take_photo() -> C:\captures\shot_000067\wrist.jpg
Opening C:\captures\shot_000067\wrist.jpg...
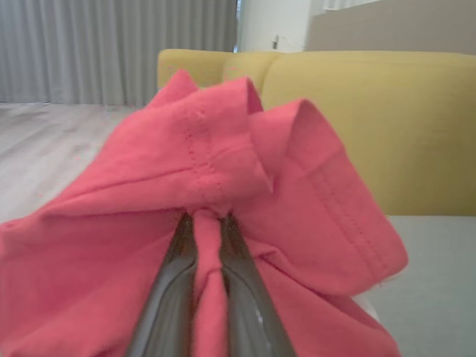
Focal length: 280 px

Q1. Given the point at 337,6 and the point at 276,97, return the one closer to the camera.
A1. Out of the point at 337,6 and the point at 276,97, closest to the camera is the point at 276,97.

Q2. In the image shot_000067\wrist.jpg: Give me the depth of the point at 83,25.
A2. The image puts the point at 83,25 at a depth of 310 cm.

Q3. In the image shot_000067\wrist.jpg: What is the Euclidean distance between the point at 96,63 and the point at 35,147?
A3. The point at 96,63 and the point at 35,147 sit about 192 cm from each other.

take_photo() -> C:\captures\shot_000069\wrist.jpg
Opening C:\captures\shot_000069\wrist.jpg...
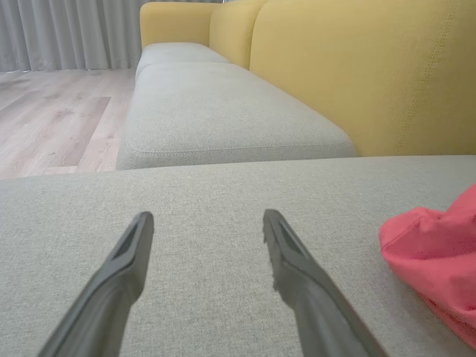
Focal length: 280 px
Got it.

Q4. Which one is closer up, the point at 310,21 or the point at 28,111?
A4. Of the point at 310,21 and the point at 28,111, the shallower in depth is the point at 310,21.

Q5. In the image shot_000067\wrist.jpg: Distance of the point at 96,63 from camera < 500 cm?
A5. yes

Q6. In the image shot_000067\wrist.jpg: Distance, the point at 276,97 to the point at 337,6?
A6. Straight-line distance, the point at 276,97 to the point at 337,6: 70 cm.

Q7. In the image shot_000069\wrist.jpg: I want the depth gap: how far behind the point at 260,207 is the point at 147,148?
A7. Along the optical axis, the point at 147,148 is offset behind the point at 260,207 by 24 cm.

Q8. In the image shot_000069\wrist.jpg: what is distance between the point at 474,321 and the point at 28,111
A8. A straight line from the point at 474,321 to the point at 28,111 would be 232 cm long.

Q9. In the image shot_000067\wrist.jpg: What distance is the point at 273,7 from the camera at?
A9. From the lens, the point at 273,7 is about 235 cm away.

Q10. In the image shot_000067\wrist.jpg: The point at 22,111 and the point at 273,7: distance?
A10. The direct distance between the point at 22,111 and the point at 273,7 works out to 271 cm.

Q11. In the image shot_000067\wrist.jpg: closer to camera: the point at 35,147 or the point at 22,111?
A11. Between the point at 35,147 and the point at 22,111, the one closer to the camera is the point at 35,147.

